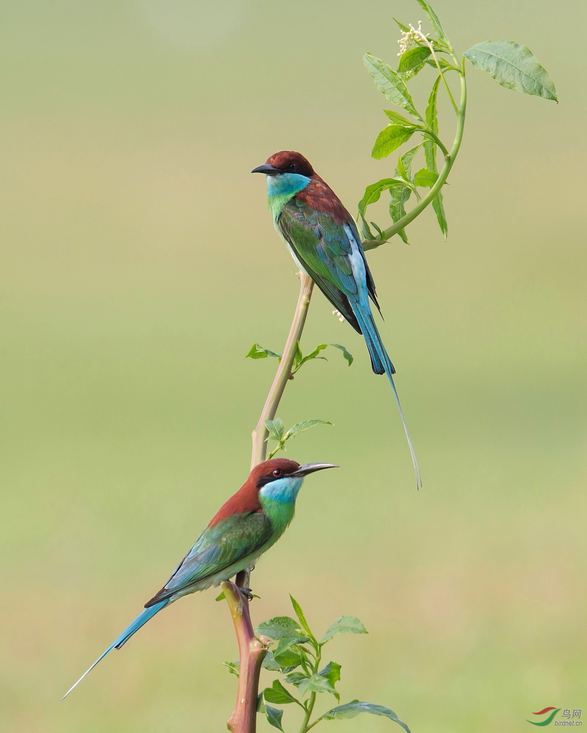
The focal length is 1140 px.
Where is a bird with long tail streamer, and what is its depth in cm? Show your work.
Pixel: (328, 250)
Endpoints: (278, 153), (419, 485)
Apparent size = sqrt((419 - 278)^2 + (485 - 153)^2) = 361 px
Physical size ≈ 27.5 cm
Depth = focal length * physical size / apparent size = 1140 * 27.5 / 361 = 86.8 cm
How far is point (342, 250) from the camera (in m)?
0.855
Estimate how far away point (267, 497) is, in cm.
71.6
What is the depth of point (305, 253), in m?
0.866
